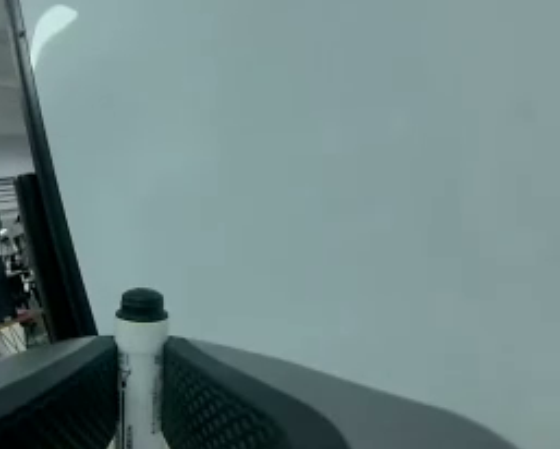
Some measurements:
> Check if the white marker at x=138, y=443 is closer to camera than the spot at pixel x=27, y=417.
Nope
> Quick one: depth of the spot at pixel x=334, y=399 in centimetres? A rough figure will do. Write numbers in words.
Eight centimetres
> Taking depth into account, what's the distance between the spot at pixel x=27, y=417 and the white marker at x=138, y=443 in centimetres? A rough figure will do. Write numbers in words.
Five centimetres
